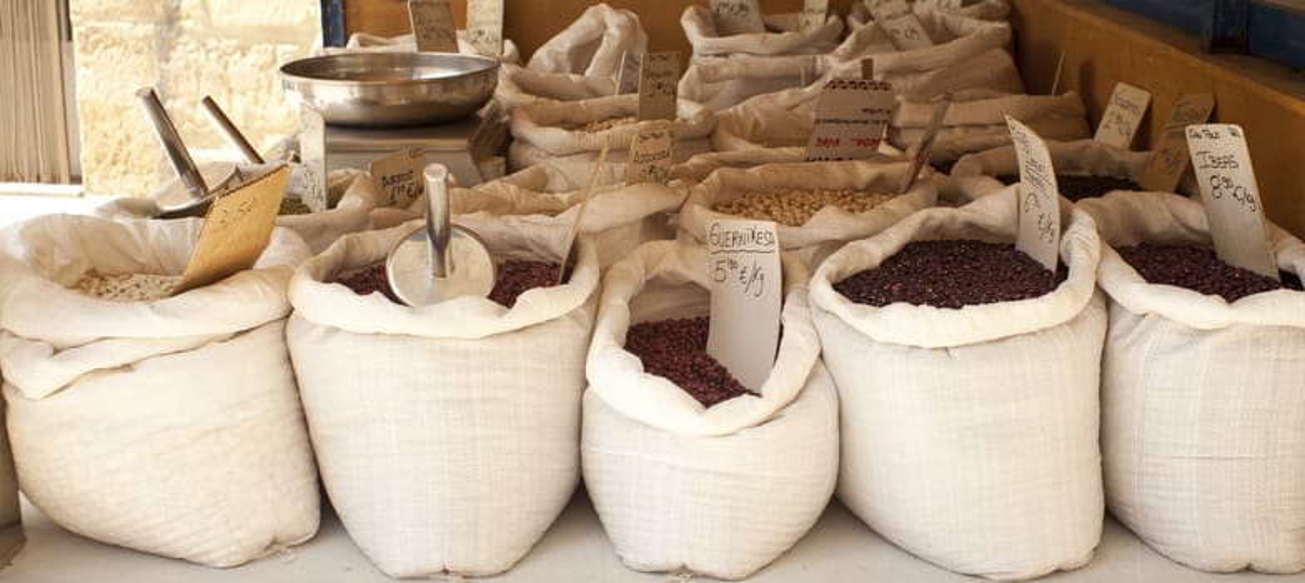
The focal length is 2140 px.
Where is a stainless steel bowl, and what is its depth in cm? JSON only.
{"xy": [391, 87], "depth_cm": 328.3}
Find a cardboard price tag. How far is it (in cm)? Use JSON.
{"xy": [744, 297], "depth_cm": 256.6}
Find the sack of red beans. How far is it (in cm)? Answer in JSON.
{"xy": [691, 445], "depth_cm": 233.6}
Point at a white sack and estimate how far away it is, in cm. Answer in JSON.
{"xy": [443, 408], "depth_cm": 236.7}
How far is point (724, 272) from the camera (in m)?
2.58
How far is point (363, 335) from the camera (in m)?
2.37
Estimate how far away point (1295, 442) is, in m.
2.40
